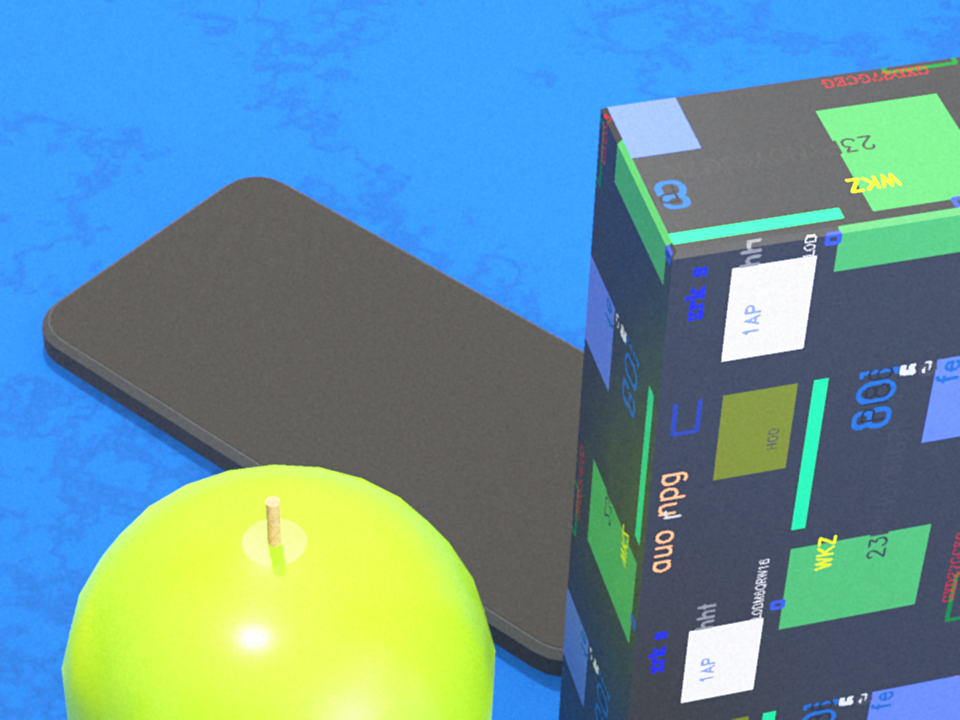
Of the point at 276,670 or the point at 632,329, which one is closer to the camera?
the point at 632,329

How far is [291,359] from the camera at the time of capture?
585 mm

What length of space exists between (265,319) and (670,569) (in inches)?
7.45

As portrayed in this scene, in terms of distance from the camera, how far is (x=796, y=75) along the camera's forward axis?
681 mm

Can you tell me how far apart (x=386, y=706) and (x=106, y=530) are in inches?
5.07

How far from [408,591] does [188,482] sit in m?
0.12

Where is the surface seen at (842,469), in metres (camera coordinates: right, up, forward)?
(0.059, -0.018, 0.423)

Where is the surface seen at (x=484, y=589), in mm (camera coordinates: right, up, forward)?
(1, -47, 536)

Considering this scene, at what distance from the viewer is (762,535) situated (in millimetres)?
429

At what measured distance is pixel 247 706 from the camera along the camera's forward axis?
17.41 inches

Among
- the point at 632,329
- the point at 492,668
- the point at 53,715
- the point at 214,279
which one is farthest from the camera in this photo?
the point at 214,279

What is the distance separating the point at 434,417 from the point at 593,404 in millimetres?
134

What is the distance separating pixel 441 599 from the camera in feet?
1.52

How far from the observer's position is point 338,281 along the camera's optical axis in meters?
0.60

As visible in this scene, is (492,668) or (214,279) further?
(214,279)

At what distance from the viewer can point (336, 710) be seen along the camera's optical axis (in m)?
0.44

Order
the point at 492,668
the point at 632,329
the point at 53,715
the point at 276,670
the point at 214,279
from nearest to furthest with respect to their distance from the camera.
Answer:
the point at 632,329 → the point at 276,670 → the point at 492,668 → the point at 53,715 → the point at 214,279

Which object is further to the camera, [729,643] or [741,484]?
[729,643]

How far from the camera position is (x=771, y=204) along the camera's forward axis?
390 millimetres

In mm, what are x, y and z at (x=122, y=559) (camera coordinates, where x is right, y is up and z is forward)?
(-64, -36, 465)

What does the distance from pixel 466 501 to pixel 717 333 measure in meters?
0.17

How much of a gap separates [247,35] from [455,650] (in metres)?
0.27

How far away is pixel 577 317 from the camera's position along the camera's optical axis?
0.61 metres
